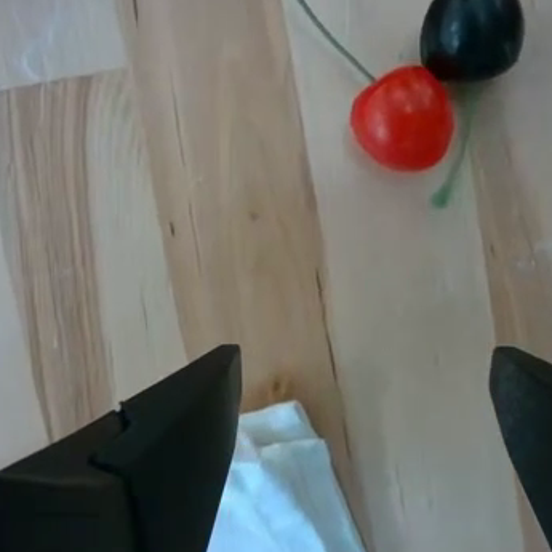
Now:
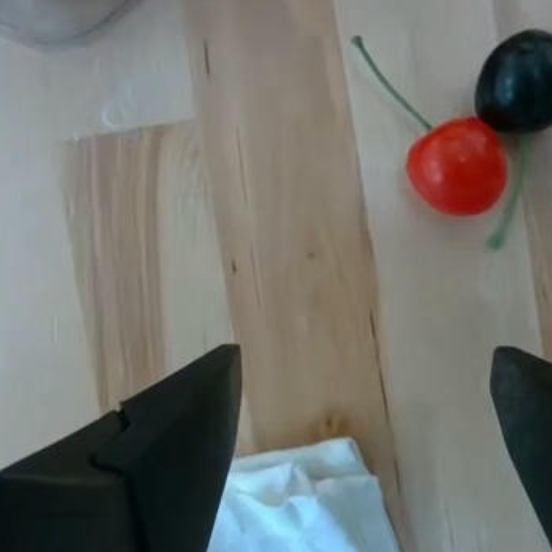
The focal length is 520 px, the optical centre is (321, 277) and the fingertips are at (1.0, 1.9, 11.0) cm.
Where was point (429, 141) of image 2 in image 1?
[373, 93]
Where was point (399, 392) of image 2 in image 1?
[347, 353]
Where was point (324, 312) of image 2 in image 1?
[268, 274]
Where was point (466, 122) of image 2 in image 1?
[411, 71]
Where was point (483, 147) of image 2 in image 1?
[429, 98]
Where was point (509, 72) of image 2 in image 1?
[455, 16]
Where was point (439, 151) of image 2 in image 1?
[383, 103]
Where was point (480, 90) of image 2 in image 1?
[425, 36]
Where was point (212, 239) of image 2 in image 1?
[148, 199]
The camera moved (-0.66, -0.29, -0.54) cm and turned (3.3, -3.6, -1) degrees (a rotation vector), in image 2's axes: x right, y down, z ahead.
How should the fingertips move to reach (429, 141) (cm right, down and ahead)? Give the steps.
Same point in image 1: (373, 93)
Lens distortion: small
With the camera's turn undone = (373, 93) rotated by (-3.3, 3.6, 1) degrees = (408, 126)
Shift in x = 408 − 429 = -21 px
Pixels from centre = 408 − 321 = 87 px
Depth = (focal length × move right − pixels from centre × move ahead) / shift = (520 × (-0.66) − 87 × (-0.54)) / (-21) = (-343.2 − (-46.98)) / (-21) = -296.22 / (-21) = 14.1 cm
Right of the camera = (x − centre x) × depth / focal length = (429 − 321) × 14.1 / 520 = 2.9 cm
Down from the camera = (y − centre y) × depth / focal length = (141 − 277) × 14.1 / 520 = -3.7 cm
From the fingertips = (right, down, depth) − fingertips = (2.9, -3.7, 14.1) − (1.0, 1.9, 11.0) = (1.9, -5.6, 3.1) cm
Between the fingers? no
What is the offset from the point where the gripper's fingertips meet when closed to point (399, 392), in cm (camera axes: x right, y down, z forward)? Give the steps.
Same point in image 1: (347, 353)
Lens distortion: small
With the camera's turn undone = (347, 353) rotated by (-3.3, 3.6, 1) degrees = (379, 385)
Shift in x = 379 − 399 = -20 px
Pixels from centre = 379 − 321 = 58 px
Depth = (focal length × move right − pixels from centre × move ahead) / shift = (520 × (-0.66) − 58 × (-0.54)) / (-20) = (-343.2 − (-31.32)) / (-20) = -311.88 / (-20) = 15.6 cm
Right of the camera = (x − centre x) × depth / focal length = (399 − 321) × 15.6 / 520 = 2.3 cm
Down from the camera = (y − centre y) × depth / focal length = (392 − 277) × 15.6 / 520 = 3.5 cm
From the fingertips = (right, down, depth) − fingertips = (2.3, 3.5, 15.6) − (1.0, 1.9, 11.0) = (1.3, 1.6, 4.6) cm
Between the fingers? no
